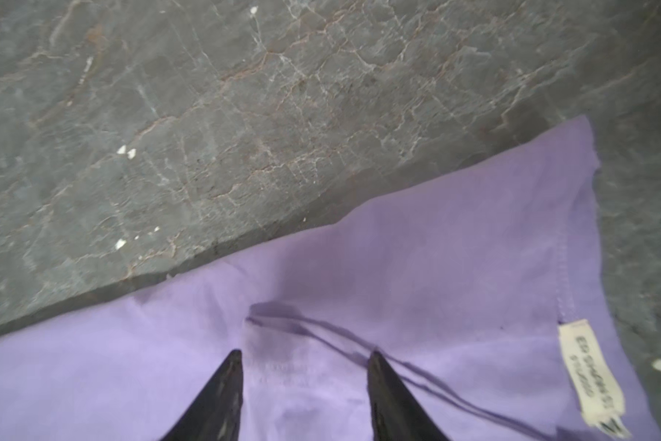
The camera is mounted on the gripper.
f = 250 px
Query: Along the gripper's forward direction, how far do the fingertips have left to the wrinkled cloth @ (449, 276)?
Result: 3.5cm
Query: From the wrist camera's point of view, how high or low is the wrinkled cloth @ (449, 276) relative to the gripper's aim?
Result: up 1.0cm
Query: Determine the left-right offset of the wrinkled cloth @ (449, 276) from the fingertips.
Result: right 7.2cm
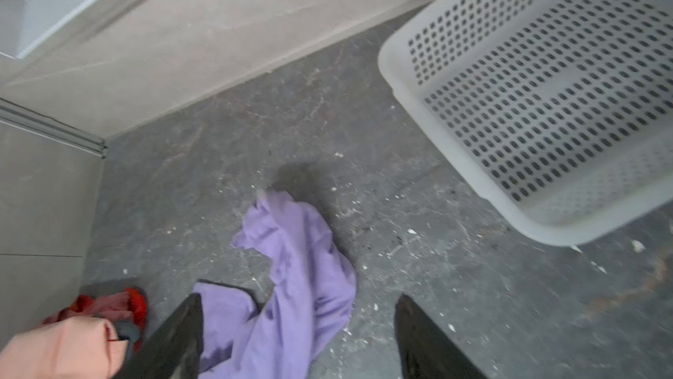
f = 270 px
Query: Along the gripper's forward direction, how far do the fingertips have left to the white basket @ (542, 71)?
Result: 29.2cm
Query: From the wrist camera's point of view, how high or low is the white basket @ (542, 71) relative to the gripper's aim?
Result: up 2.1cm
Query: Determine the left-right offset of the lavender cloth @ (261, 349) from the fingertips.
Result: left 5.1cm
